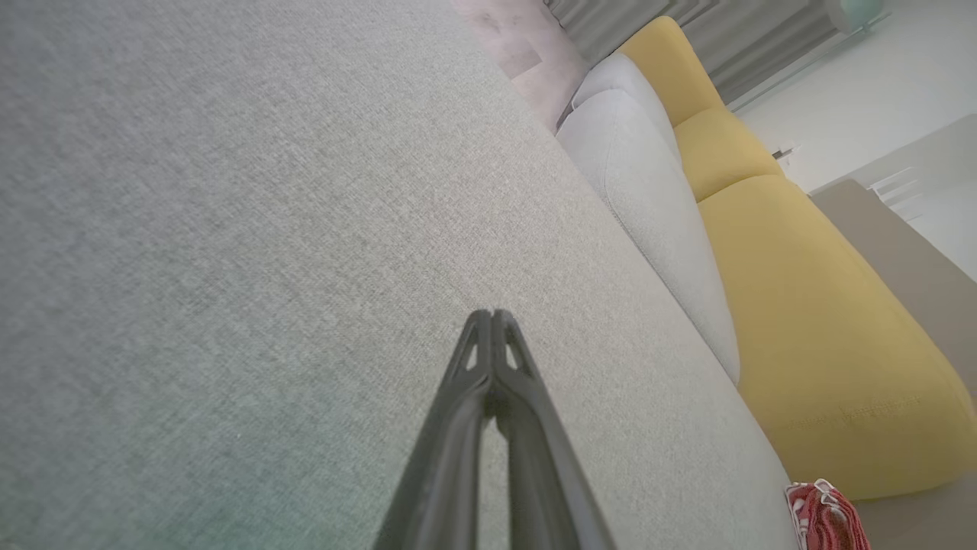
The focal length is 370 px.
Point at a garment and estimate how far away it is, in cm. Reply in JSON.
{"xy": [824, 519], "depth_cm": 42.9}
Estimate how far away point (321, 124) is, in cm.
16.8
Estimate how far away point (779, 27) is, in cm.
273.1
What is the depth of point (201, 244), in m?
0.119
